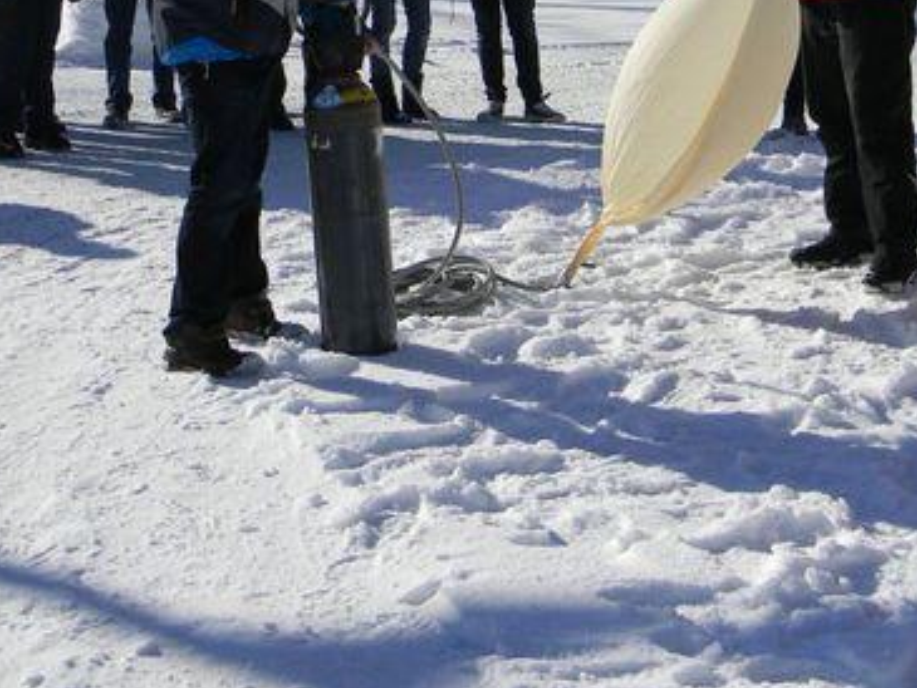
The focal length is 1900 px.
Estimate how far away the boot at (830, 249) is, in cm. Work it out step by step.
Endpoints: (789, 255), (871, 248)
Actual size ~ 27.7 cm
Apparent size = sqrt((871 - 789)**2 + (255 - 248)**2) = 82 px
Depth = focal length * actual size / apparent size = 1900 * 27.7 / 82 = 641.8 cm
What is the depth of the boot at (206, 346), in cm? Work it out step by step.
Endpoints: (164, 346), (249, 357)
Actual size ~ 23.8 cm
Apparent size = sqrt((249 - 164)**2 + (357 - 346)**2) = 86 px
Depth = focal length * actual size / apparent size = 1900 * 23.8 / 86 = 525.8 cm
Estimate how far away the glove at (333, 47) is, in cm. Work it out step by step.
Endpoints: (333, 4), (333, 82)
Actual size ~ 22.1 cm
Apparent size = 82 - 4 = 78 px
Depth = focal length * actual size / apparent size = 1900 * 22.1 / 78 = 538.3 cm
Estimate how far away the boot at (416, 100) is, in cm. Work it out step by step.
Endpoints: (407, 73), (419, 122)
Actual size ~ 25.0 cm
Apparent size = sqrt((419 - 407)**2 + (122 - 73)**2) = 50 px
Depth = focal length * actual size / apparent size = 1900 * 25.0 / 50 = 950.0 cm
